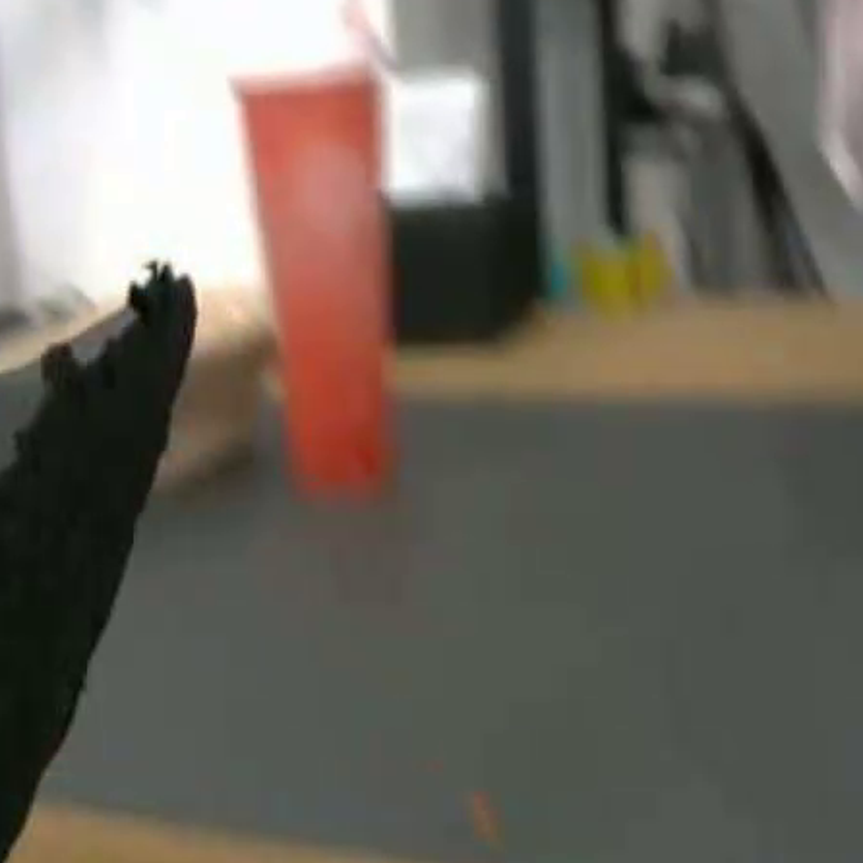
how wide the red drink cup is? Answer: about 2.5 in
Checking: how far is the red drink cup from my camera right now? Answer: about 18.8 in
